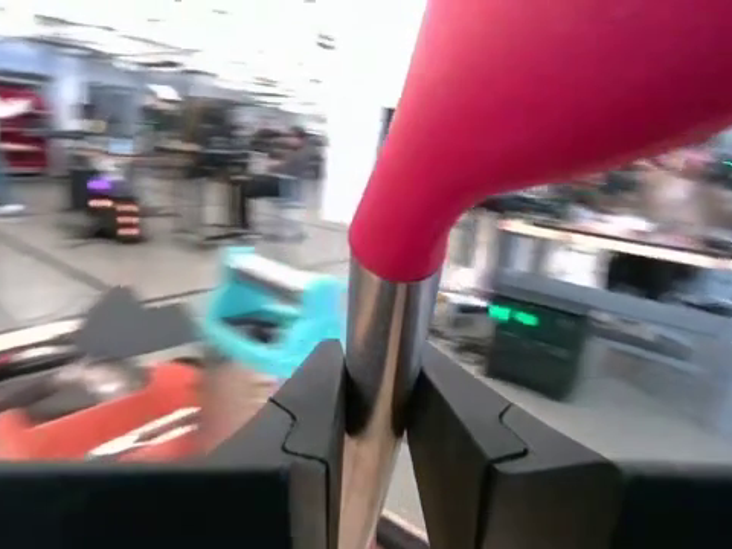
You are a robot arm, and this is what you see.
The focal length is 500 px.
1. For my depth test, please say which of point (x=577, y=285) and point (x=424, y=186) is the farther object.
point (x=577, y=285)
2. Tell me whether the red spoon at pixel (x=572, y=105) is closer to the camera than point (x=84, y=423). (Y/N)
Y
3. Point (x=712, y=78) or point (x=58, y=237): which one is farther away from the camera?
point (x=58, y=237)
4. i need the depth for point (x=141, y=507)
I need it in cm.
3.4 cm
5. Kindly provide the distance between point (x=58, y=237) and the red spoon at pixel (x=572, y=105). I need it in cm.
556.6 cm
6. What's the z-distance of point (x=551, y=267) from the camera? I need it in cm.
343.2 cm
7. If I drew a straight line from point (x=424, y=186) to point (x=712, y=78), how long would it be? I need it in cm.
3.0 cm
